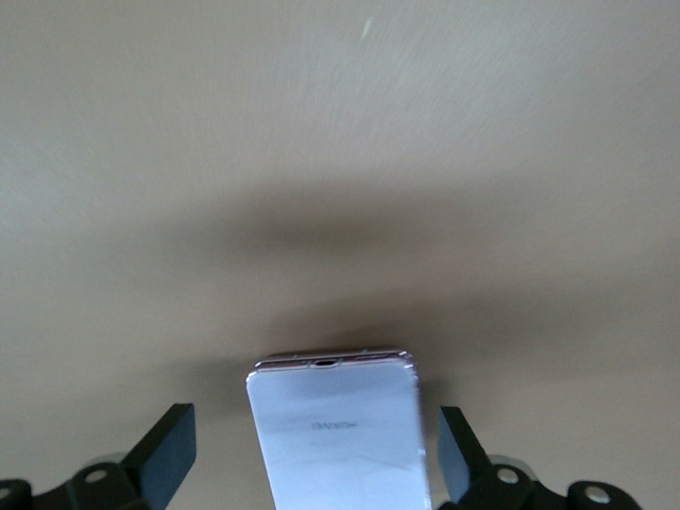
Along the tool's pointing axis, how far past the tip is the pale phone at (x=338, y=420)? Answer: 13 millimetres more.
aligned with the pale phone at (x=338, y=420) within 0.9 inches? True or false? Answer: true
